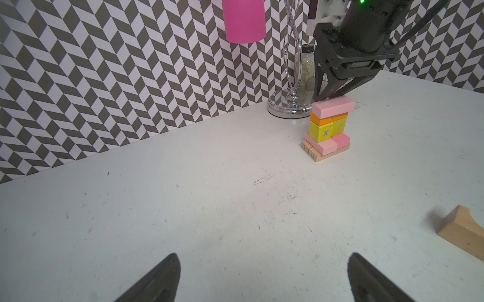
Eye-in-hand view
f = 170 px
If I flick the small tan wood block at 461,231 sideways toward whichever left-or-right border of the image is farthest, does it go left or right?
a. right
b. left
b
Would pushing the small tan wood block at 461,231 toward the block tower send it rightward in this image?
a. yes
b. no
b
For the shortest reach from an image edge to the block tower, should the arm enter from the left or right edge?
a. left
b. right
b
Picture a shutter sliding down over the image from the top. Which gets covered first: the small tan wood block at 461,231 or the block tower?
a. the small tan wood block
b. the block tower
b
